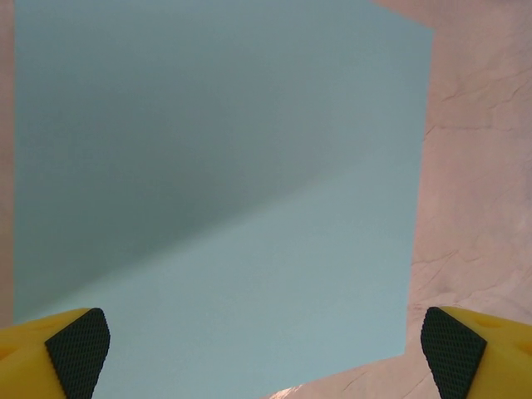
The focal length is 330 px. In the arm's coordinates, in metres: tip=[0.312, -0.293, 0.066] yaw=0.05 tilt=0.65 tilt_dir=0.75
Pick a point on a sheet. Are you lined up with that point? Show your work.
Sheet: pixel (216, 183)
Going straight down, the gripper lands at: (207, 283)
Error right in the picture ≈ 0.003 m
Error up in the picture ≈ 0.040 m
Picture right, in the arm's axes = (cos(yaw), sin(yaw)) = (cos(0.05), sin(0.05)) = (0.999, 0.050)
Picture up, in the arm's axes = (-sin(yaw), cos(yaw)) = (-0.050, 0.999)
Move = error right × picture right + error up × picture up = 0.003 × (0.999, 0.050) + 0.040 × (-0.050, 0.999) = (0.001, 0.040) m
Goal = tip + move = (0.312, -0.293) + (0.001, 0.040) = (0.313, -0.253) m
Distance to move = √(0.001² + 0.040²) = 0.040 m
Lined up (within 0.02 m)? 0.040 ≥ 0.02, so no
